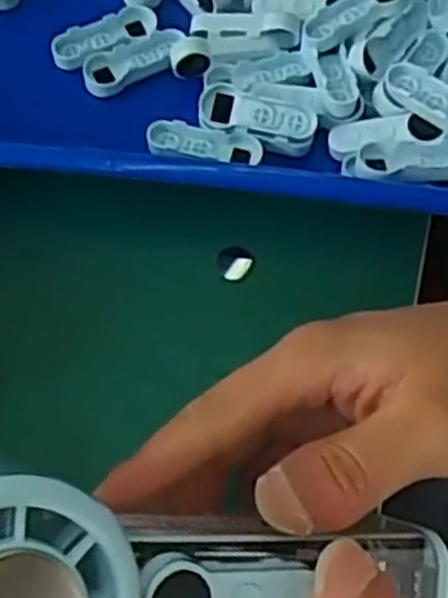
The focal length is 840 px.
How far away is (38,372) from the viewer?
1.150ft

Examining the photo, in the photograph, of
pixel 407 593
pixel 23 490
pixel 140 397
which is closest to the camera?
pixel 23 490

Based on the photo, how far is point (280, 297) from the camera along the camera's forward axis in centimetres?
36.1

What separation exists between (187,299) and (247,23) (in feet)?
0.42

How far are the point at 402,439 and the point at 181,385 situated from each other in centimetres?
14.6

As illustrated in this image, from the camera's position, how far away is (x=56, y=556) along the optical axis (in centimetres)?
17.7

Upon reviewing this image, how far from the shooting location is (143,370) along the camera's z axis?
13.95 inches

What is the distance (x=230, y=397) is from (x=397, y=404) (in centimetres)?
4.5

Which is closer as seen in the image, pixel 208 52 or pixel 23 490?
pixel 23 490

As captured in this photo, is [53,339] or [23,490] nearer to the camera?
[23,490]

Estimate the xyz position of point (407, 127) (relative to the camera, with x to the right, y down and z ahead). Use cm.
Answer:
(7.7, -7.3, 36.1)

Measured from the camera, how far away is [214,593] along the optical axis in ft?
0.66

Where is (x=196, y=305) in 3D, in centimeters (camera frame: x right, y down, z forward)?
(-1.2, 0.3, 35.8)

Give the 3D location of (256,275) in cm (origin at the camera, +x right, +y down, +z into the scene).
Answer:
(1.4, -1.0, 36.0)

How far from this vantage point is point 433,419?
8.74 inches

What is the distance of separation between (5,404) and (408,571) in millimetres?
176

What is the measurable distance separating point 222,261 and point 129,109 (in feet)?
0.27

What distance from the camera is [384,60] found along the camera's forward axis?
0.38 meters

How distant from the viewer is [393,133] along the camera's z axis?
363 millimetres

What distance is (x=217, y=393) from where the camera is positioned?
236 mm

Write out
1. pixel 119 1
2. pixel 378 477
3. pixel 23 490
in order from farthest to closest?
1. pixel 119 1
2. pixel 378 477
3. pixel 23 490

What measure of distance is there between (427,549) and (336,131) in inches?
7.46

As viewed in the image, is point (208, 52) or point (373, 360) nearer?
point (373, 360)
